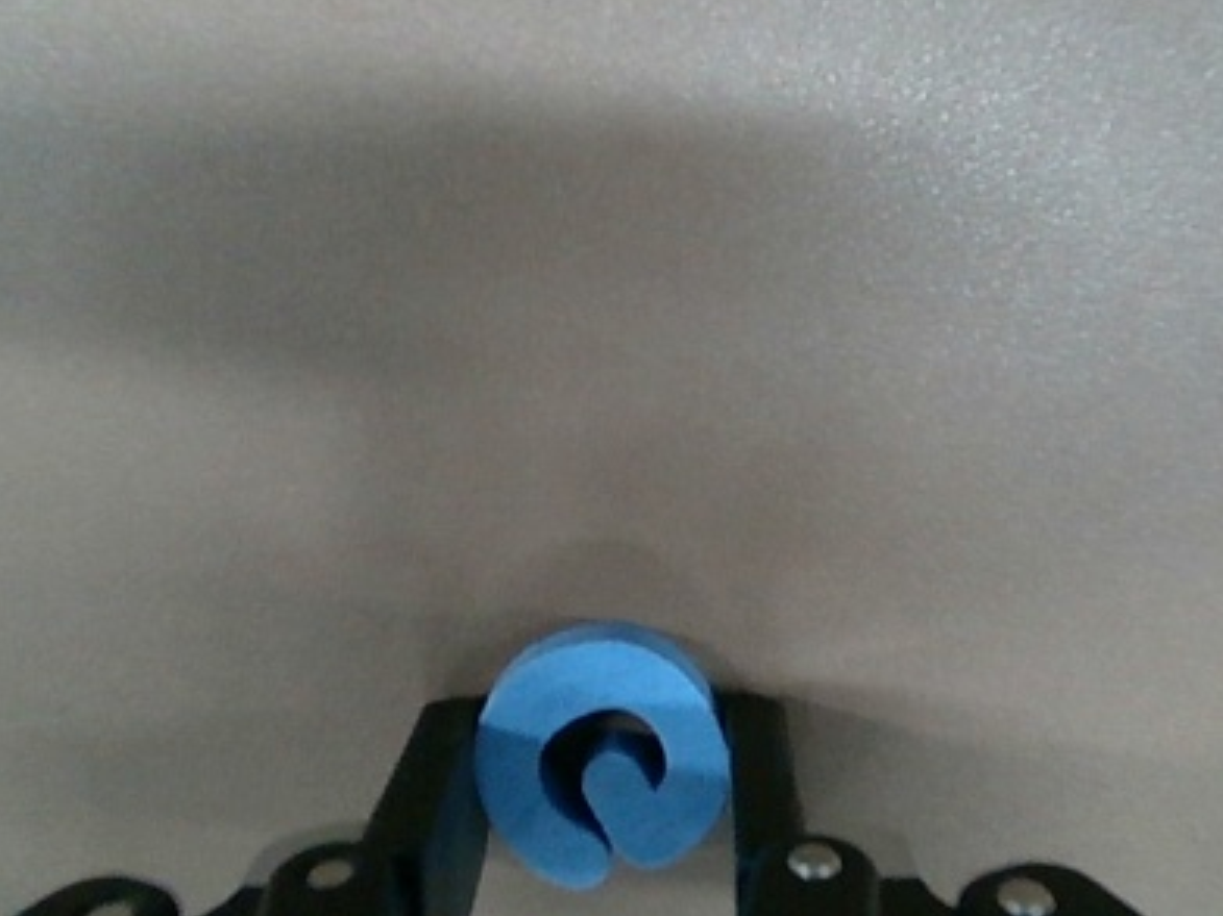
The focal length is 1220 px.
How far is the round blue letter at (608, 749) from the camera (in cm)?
14.6
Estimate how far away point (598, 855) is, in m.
0.143
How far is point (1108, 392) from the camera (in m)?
0.149
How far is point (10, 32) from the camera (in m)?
0.145
